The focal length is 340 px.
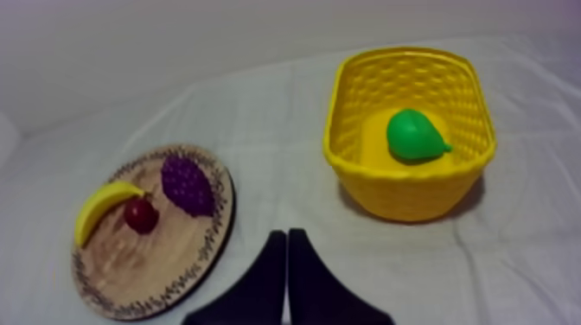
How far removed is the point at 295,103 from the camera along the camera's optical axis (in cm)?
55.3

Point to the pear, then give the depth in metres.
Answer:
(416, 135), 0.400 metres

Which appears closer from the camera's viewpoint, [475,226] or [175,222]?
[475,226]

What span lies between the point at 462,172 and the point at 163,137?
50.2 cm

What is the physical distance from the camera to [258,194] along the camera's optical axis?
0.45 m

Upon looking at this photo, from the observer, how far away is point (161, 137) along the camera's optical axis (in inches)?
23.08

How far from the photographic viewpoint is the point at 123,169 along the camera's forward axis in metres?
0.54

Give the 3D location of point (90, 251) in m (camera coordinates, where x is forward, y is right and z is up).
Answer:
(0.447, -0.334, -0.140)

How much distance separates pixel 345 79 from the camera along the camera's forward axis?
420 millimetres

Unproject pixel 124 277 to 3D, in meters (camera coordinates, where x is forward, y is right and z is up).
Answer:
(0.405, -0.245, -0.158)

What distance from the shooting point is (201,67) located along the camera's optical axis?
2.167ft

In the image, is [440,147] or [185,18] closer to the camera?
[440,147]

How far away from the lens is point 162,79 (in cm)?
68.0

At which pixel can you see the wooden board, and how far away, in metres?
(130,260), 0.422 metres

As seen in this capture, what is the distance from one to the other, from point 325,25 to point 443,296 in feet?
1.63

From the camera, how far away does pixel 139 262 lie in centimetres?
41.7

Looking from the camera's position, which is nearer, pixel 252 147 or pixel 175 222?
pixel 175 222

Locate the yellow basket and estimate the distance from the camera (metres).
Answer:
[407, 197], 0.317 metres

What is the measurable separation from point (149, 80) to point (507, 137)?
2.301 ft

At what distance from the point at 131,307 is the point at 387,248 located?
0.33 m
